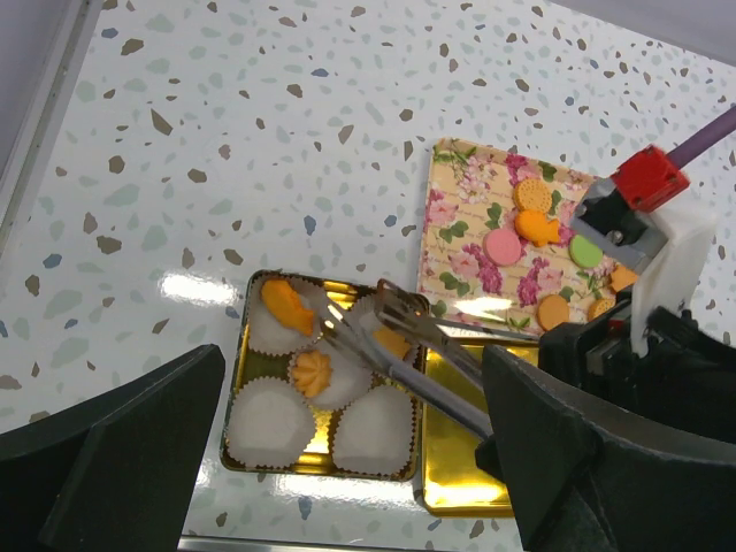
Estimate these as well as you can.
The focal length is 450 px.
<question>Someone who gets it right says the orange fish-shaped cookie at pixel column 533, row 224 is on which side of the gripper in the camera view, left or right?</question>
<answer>right</answer>
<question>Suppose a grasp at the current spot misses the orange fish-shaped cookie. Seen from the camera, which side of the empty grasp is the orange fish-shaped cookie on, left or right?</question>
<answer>right</answer>
